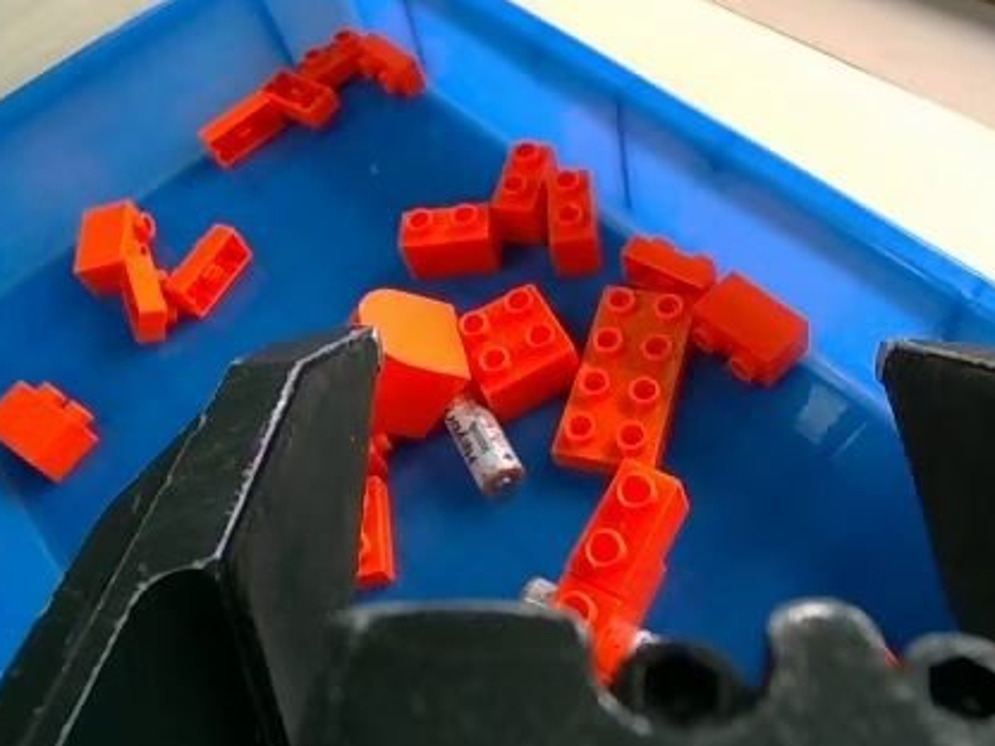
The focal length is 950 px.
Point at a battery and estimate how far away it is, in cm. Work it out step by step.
Position in the image: (491, 460)
Opposite edges: (457, 399), (509, 491)
Size in pixels = sqrt((509 - 457)^2 + (491 - 399)^2) = 106 px
Physical size: about 2.9 cm
Depth = focal length * physical size / size in pixels = 950 * 2.9 / 106 = 26.0 cm
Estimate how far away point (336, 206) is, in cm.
32.8
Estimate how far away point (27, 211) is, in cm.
32.9
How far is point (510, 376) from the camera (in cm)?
25.5
